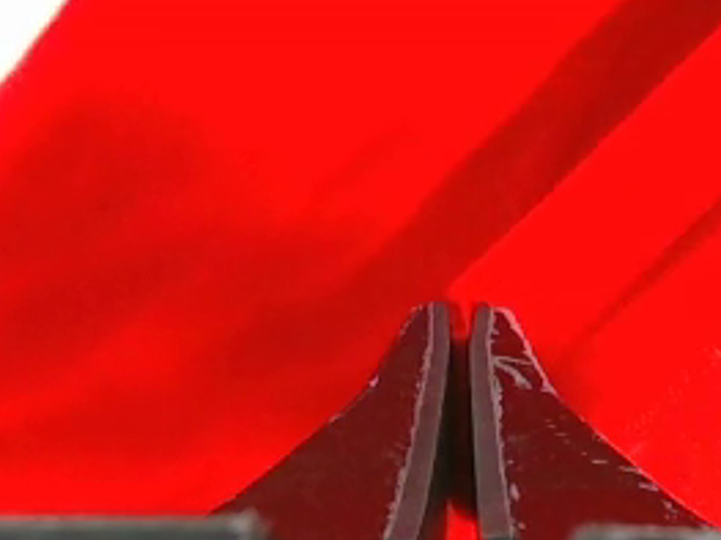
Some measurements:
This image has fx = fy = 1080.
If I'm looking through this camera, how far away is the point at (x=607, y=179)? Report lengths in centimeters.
19.0
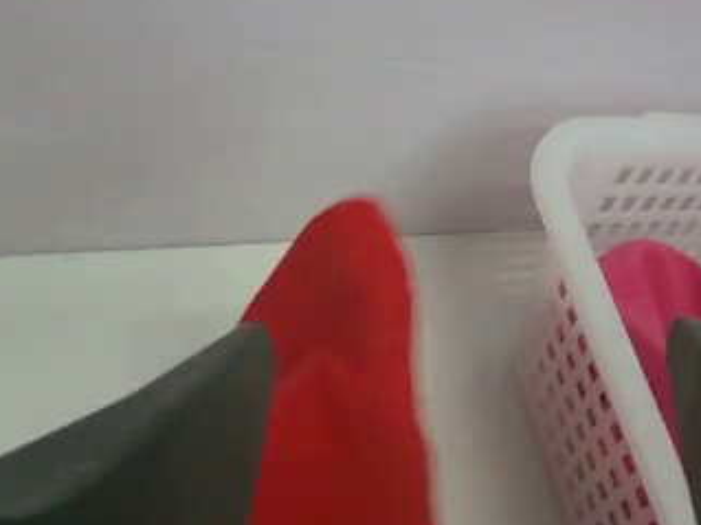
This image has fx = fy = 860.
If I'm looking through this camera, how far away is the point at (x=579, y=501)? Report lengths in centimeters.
29.6
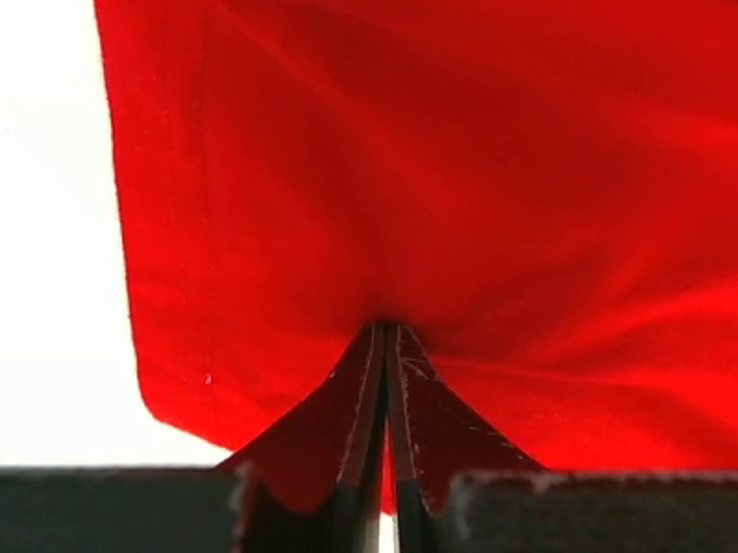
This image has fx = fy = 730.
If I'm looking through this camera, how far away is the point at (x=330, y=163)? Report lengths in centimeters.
12.6
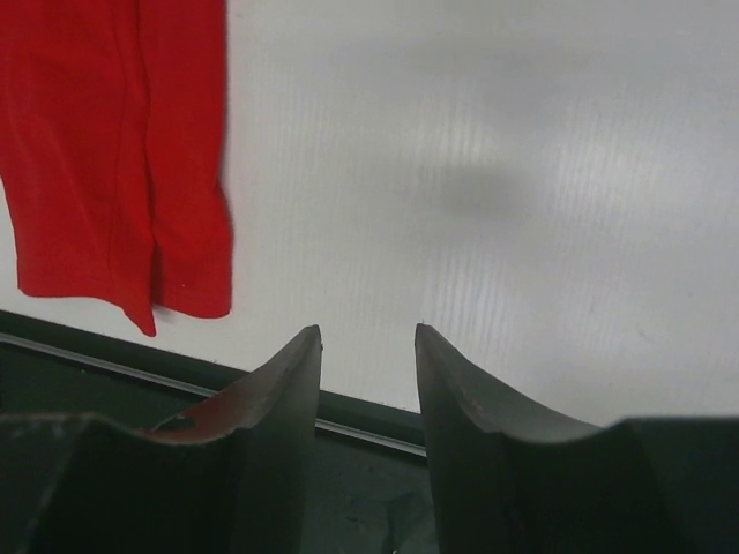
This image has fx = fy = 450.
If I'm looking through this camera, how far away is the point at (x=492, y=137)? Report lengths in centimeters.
22.8
